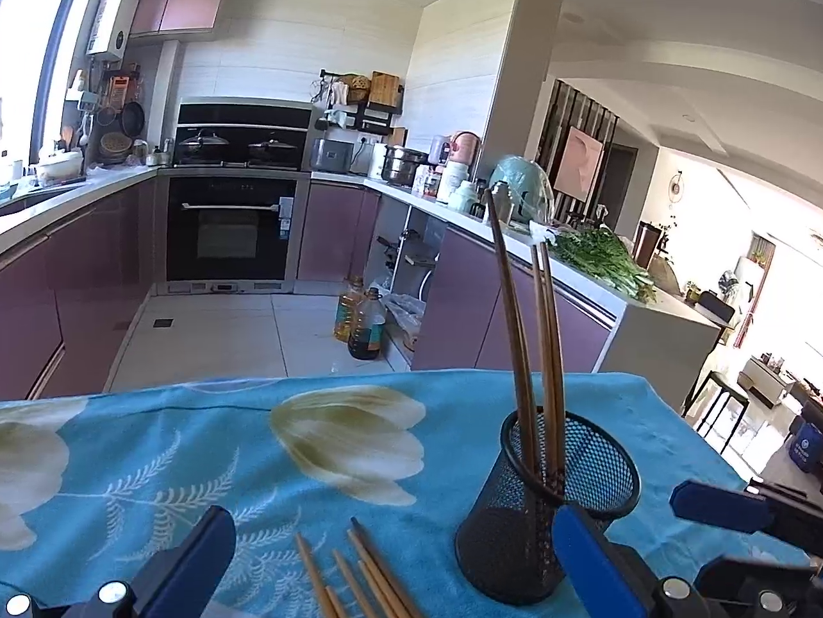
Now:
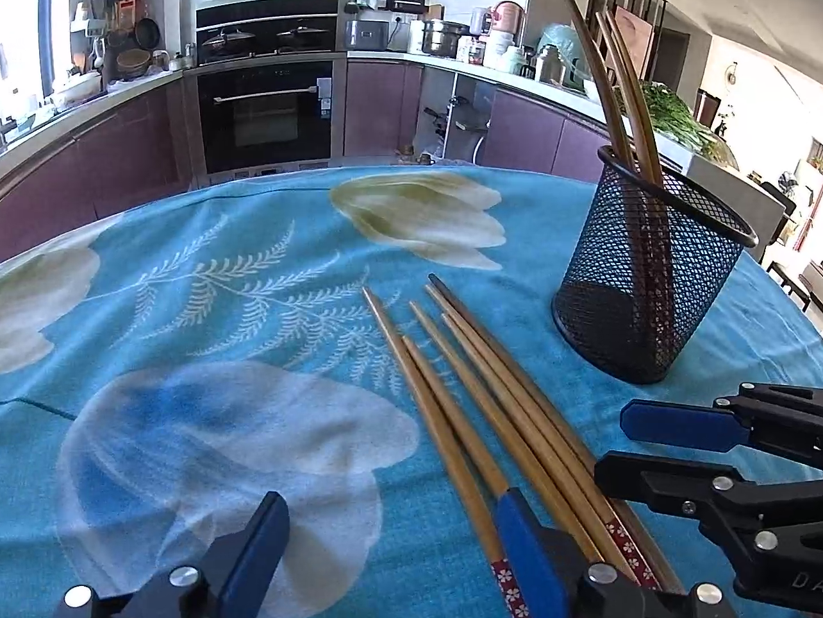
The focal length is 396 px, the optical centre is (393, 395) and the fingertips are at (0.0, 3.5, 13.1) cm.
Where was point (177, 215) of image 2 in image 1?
[136, 421]
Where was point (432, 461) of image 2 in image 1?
out of view
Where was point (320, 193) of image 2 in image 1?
[261, 415]
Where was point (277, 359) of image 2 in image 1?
[228, 599]
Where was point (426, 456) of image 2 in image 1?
out of view
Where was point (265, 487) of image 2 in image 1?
out of view
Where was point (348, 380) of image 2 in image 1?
out of view
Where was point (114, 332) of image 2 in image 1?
[91, 546]
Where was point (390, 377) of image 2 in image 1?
out of view
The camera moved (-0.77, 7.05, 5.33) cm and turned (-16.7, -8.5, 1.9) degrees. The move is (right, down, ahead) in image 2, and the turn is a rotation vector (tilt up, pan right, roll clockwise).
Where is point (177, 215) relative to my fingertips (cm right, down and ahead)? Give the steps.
Match in image 1: (136, 421)
Lens distortion: too large to triangulate
Depth ≈ 21.9 cm
Right of the camera ≈ -14.6 cm
Down from the camera ≈ -12.2 cm
Offset = (right, down, depth) − fingertips = (-14.6, -12.2, 21.9) − (0.0, 3.5, 13.1) = (-14.6, -15.7, 8.8) cm
Between the fingers? no
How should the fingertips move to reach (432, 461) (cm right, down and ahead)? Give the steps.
Match in image 1: out of view, so can't triangulate
Depth ≈ 14.1 cm
Right of the camera = (x − centre x) × depth ÷ focal length = (432 − 393) × 14.1 ÷ 396 = 1.4 cm
Down from the camera = (y − centre y) × depth ÷ focal length = (461 − 395) × 14.1 ÷ 396 = 2.4 cm
Offset = (right, down, depth) − fingertips = (1.4, 2.4, 14.1) − (0.0, 3.5, 13.1) = (1.4, -1.1, 1.0) cm
Between the fingers? maybe
